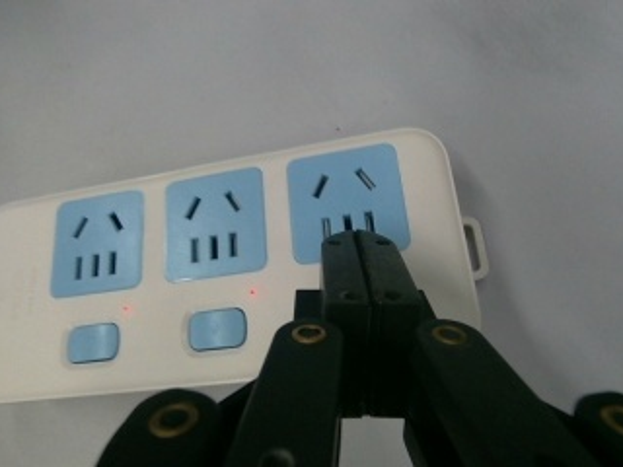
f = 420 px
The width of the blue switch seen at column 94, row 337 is 1.1 cm.
